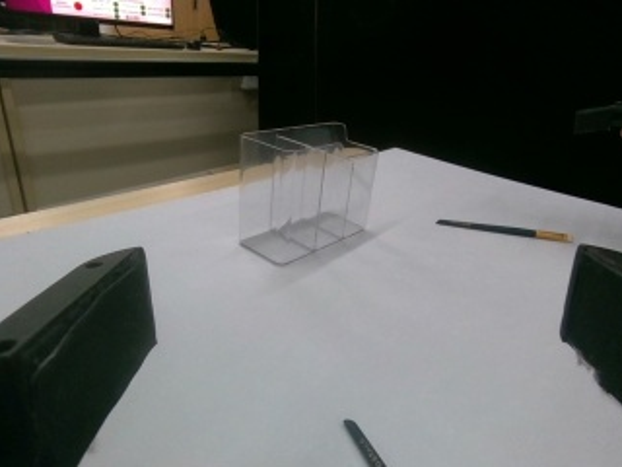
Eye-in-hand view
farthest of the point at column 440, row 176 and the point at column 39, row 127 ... The point at column 39, row 127.
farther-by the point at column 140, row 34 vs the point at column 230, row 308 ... 4.3 feet.
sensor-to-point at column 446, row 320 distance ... 1.0 feet.
